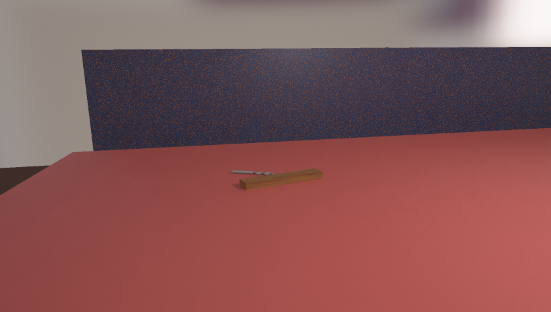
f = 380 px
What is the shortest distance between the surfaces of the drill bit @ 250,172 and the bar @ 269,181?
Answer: 2.3 cm.
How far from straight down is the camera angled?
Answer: 78 degrees.
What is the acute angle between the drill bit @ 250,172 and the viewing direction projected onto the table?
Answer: 74 degrees.
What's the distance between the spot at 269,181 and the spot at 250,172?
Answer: 7.1 cm.
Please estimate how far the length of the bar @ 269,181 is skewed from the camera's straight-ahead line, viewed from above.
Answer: 64 degrees.
